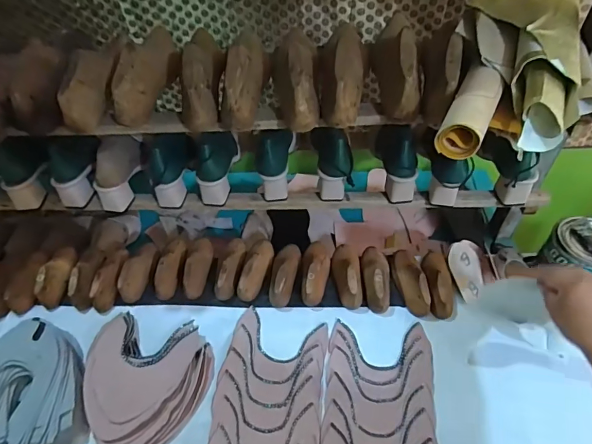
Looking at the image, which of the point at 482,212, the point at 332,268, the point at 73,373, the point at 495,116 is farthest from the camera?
the point at 482,212

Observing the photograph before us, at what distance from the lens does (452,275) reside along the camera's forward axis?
0.75 m

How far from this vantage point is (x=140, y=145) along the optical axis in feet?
2.68

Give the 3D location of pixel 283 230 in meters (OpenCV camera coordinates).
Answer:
(-0.031, 0.022, 1.049)

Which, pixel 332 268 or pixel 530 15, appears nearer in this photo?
pixel 530 15

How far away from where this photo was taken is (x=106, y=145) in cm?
72.5

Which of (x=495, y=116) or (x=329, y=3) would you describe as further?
(x=329, y=3)

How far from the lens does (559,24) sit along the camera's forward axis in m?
0.55

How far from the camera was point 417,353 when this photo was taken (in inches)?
26.81

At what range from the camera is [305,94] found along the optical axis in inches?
22.17

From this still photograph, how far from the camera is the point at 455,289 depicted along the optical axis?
29.08 inches

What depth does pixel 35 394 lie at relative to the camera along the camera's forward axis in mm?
632

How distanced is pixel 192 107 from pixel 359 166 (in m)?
0.66

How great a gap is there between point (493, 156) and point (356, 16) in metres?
0.40

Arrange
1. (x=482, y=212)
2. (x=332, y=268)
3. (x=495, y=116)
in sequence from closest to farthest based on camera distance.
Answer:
(x=495, y=116)
(x=332, y=268)
(x=482, y=212)

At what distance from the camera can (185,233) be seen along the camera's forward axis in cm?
105.8

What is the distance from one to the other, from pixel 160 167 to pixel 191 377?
36.0 centimetres

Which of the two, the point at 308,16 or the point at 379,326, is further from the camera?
the point at 308,16

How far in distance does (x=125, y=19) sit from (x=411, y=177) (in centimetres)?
67.6

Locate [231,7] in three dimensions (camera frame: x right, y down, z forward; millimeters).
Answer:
(-131, -437, 831)

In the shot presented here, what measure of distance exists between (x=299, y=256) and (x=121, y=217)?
0.50 m

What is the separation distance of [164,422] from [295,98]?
0.53 m

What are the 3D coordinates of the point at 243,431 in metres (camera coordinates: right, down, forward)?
(-0.080, 0.322, 0.623)
